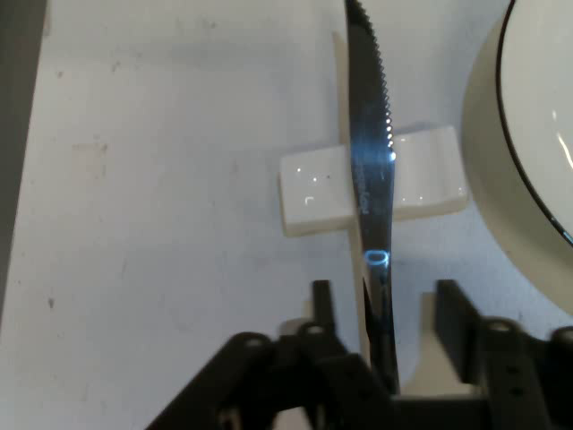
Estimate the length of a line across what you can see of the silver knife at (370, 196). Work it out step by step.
True size ≈ 1.5 cm
Edge pixels: (356, 197), (392, 195)
Size in the image = √((392 − 356)² + (197 − 195)²) = 36 px
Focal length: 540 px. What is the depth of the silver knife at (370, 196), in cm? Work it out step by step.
Distance = focal length × true size ÷ size in the image = 540 × 1.5 ÷ 36 = 22.5 cm
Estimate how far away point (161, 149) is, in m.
0.263
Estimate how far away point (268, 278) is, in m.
0.237
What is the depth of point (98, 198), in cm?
26.5
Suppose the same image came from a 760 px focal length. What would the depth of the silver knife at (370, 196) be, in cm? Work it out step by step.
Distance = focal length × true size ÷ size in the image = 760 × 1.5 ÷ 36 = 31.7 cm
